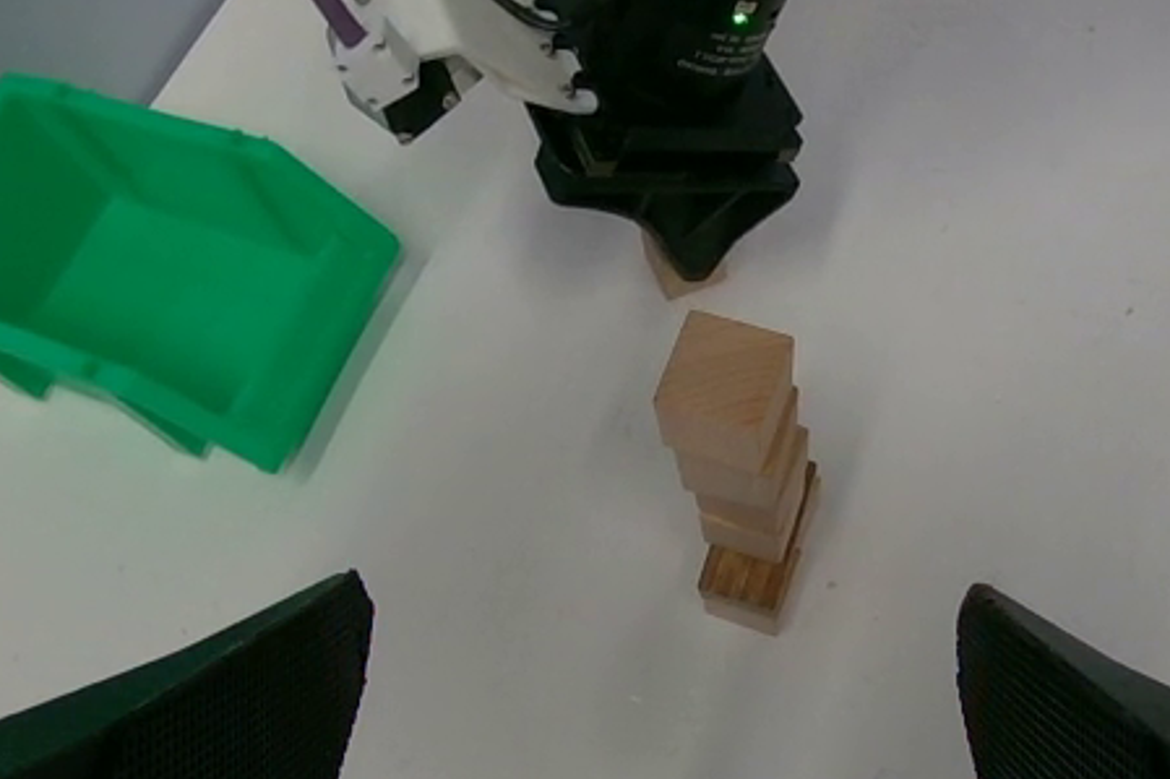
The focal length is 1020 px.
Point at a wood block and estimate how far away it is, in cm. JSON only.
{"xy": [728, 384], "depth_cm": 26.7}
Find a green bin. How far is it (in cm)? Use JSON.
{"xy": [131, 254], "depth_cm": 49.2}
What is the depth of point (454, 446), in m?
0.447
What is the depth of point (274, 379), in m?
0.418
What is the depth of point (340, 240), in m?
0.437
